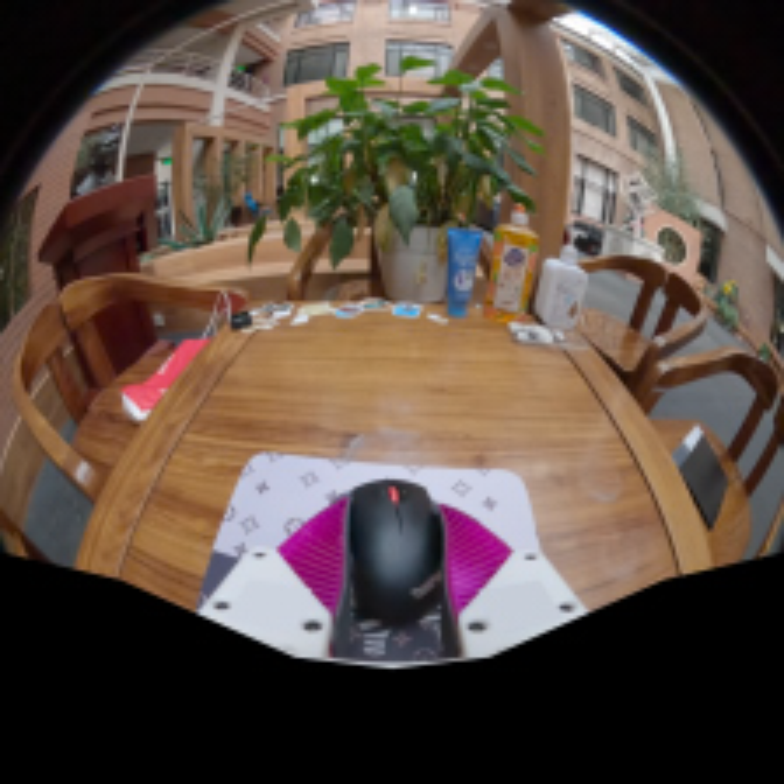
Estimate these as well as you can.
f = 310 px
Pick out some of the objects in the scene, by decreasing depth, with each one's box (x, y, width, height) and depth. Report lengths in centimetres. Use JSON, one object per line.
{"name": "wooden chair", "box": [287, 228, 98, 73], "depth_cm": 93.5}
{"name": "white plastic bottle", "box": [536, 245, 52, 84], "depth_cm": 48.8}
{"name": "red bag", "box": [122, 340, 88, 84], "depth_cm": 47.9}
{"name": "blue tube", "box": [448, 228, 35, 90], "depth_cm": 46.7}
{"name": "yellow liquid bottle", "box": [483, 206, 56, 116], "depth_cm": 44.7}
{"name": "white patterned mouse pad", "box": [200, 452, 339, 206], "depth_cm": 23.8}

